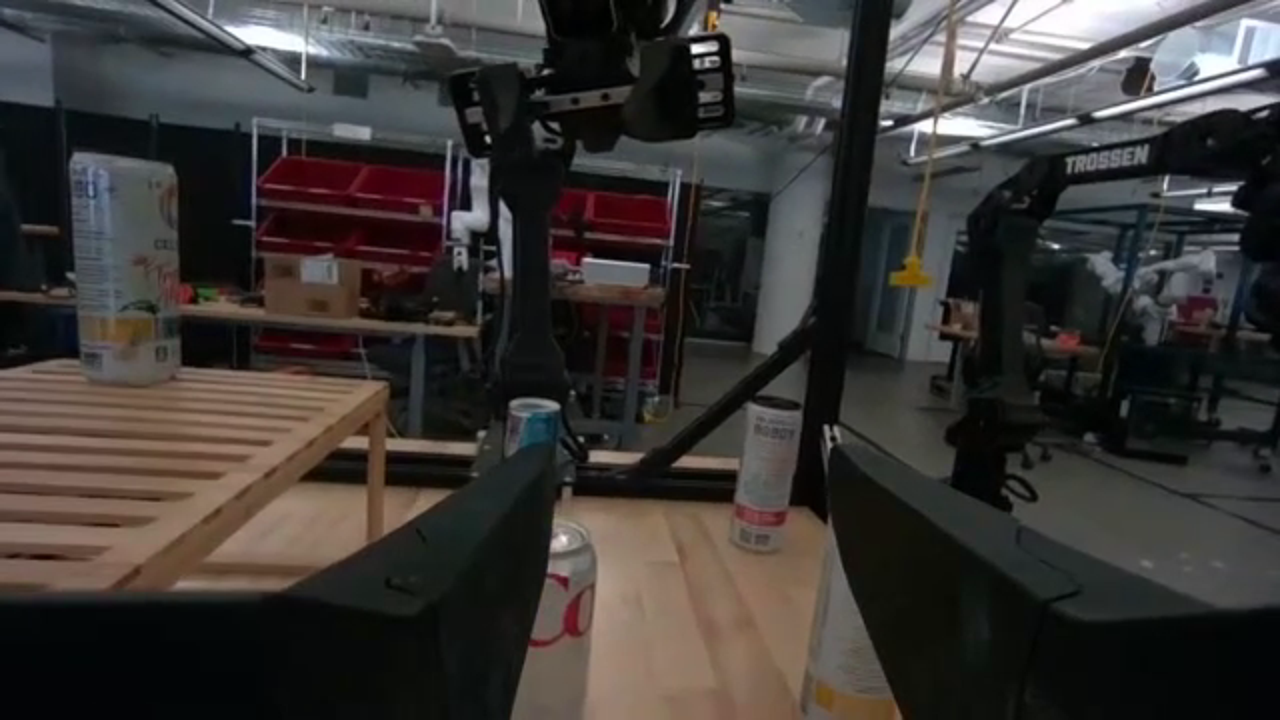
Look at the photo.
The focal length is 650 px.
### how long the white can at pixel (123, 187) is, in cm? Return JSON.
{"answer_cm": 14.9}

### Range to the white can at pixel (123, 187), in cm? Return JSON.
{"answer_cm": 42.0}

